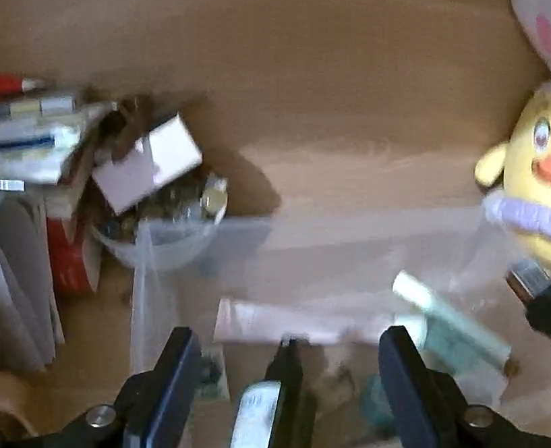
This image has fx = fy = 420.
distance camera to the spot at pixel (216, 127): 342mm.
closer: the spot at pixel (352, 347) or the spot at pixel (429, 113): The spot at pixel (352, 347).
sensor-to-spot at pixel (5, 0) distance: 232mm.
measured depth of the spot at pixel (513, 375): 255mm.
